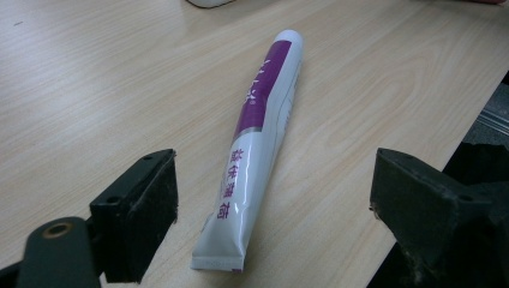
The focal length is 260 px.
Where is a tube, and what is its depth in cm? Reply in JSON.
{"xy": [258, 138], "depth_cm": 14.5}
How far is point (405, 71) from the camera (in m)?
0.237
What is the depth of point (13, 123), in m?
0.187
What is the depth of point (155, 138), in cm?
18.2
